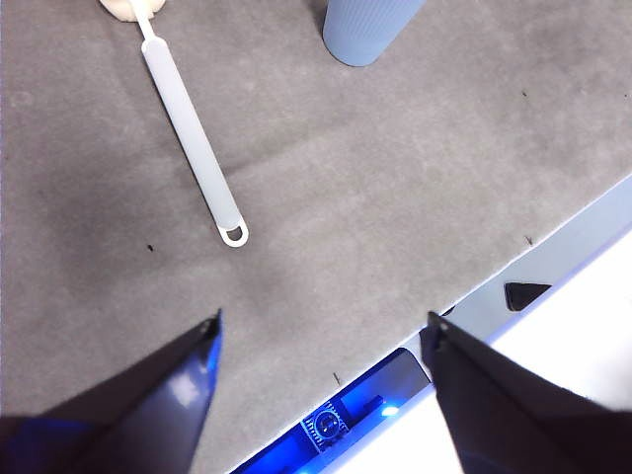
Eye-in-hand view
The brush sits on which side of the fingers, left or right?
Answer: left
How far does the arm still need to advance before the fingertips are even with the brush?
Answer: 21.8 centimetres
